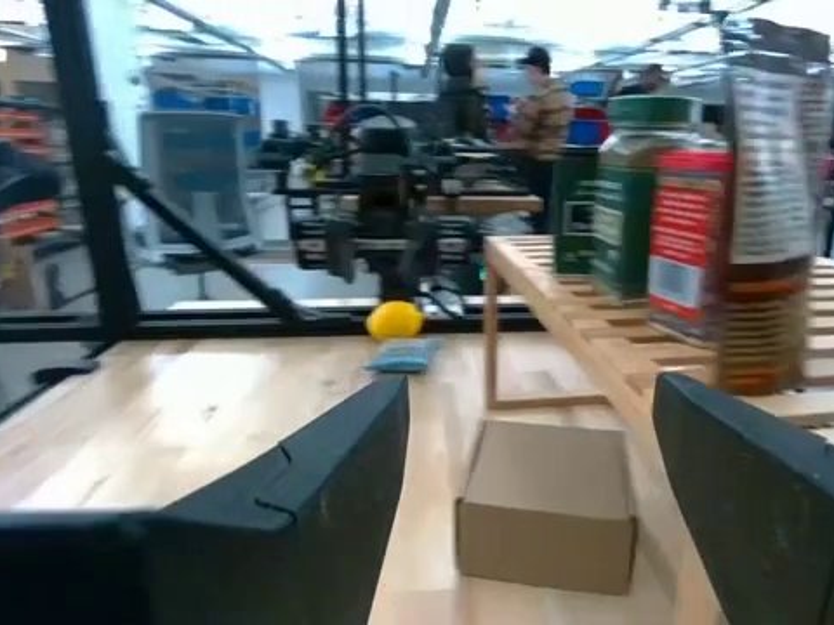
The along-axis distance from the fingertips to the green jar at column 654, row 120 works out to 20 cm.
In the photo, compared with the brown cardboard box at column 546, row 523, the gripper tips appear higher.
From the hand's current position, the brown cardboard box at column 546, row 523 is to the right.
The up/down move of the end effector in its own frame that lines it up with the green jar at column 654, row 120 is 5 cm up.
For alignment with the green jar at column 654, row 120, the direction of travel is right.
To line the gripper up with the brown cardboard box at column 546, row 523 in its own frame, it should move 2 cm to the right and 17 cm down.
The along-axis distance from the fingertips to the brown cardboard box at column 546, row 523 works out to 16 cm.
